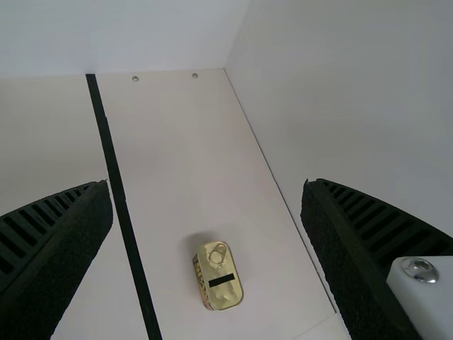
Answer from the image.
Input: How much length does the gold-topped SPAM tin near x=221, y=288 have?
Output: That's around 100 mm.
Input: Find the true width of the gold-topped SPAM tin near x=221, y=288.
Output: Looks like 62 mm.
